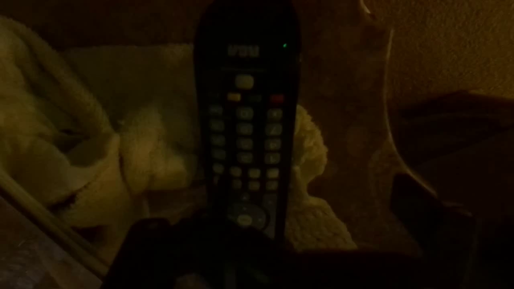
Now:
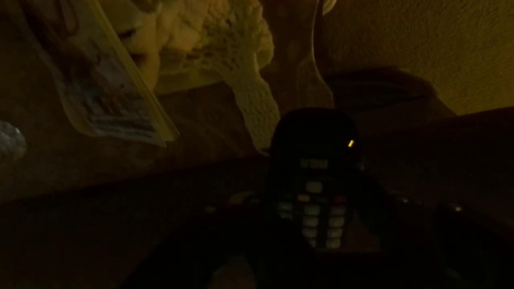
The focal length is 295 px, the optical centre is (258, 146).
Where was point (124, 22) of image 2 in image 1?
[58, 189]
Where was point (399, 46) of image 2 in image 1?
[463, 65]
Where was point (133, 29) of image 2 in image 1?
[78, 196]
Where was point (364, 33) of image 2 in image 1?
[415, 61]
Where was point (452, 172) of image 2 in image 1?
out of view
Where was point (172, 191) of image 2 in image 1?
out of view
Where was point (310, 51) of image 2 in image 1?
[386, 139]
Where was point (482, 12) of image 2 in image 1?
out of view
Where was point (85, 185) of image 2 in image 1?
out of view
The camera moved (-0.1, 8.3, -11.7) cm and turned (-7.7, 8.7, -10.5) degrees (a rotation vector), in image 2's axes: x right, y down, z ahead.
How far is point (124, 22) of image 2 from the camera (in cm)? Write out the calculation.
In image 1: (58, 189)
Lens distortion: small
Corrected for the turn = (58, 189) rotated by (7.7, -8.7, 10.5) degrees = (-16, 106)
Disparity in x = -16 − 124 = -140 px
Pixels from centre = -16 − 258 = -274 px
Depth = (focal length × move right − pixels from centre × move ahead) / disparity = (295 × (-0.1) − (-274) × (-11.7)) / (-140) = (-29.5 − 3205.8) / (-140) = -3235.3 / (-140) = 23.1 cm
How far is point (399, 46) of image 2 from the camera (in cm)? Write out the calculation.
In image 1: (463, 65)
Lens distortion: small
Corrected for the turn = (463, 65) rotated by (7.7, -8.7, 10.5) degrees = (422, 64)
Disparity in x = 422 − 399 = 23 px
Pixels from centre = 422 − 258 = 164 px
Depth = (focal length × move right − pixels from centre × move ahead) / disparity = (295 × (-0.1) − 164 × (-11.7)) / 23 = (-29.5 − (-1918.8)) / 23 = 1889.3 / 23 = 82.1 cm
